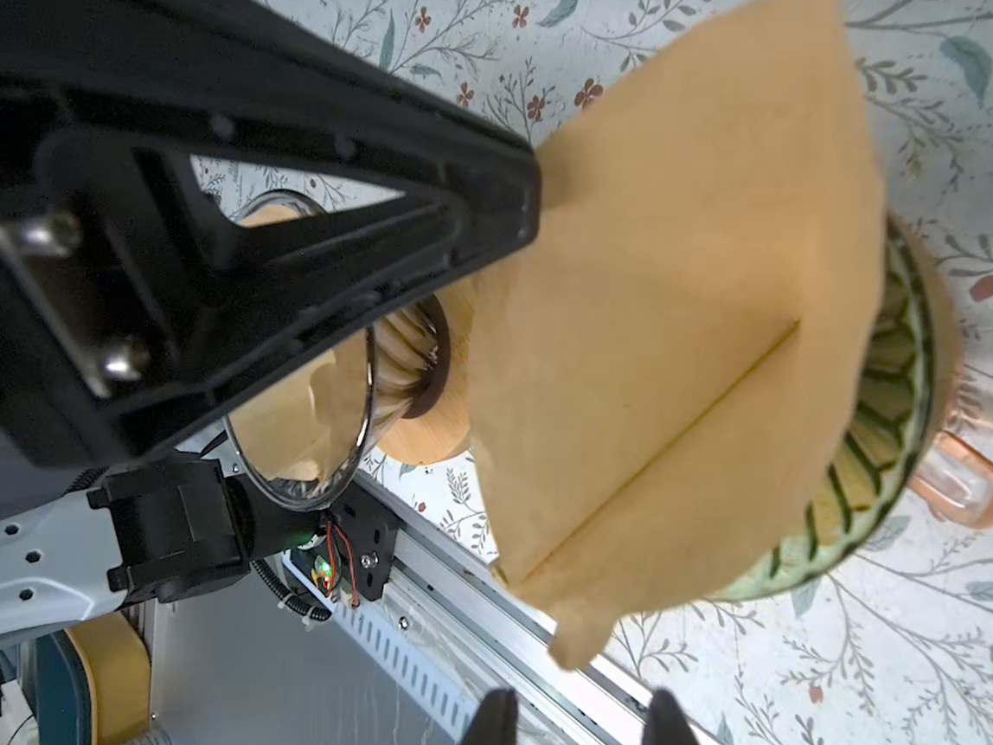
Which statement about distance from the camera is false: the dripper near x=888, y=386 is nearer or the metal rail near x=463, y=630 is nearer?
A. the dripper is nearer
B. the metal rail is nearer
B.
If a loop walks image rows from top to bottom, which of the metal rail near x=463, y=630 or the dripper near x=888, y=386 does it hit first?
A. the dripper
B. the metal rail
A.
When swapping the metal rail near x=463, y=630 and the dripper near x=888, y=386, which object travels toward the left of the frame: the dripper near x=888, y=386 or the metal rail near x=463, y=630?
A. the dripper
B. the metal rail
A.
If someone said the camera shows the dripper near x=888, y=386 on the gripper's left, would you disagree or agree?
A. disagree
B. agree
A.
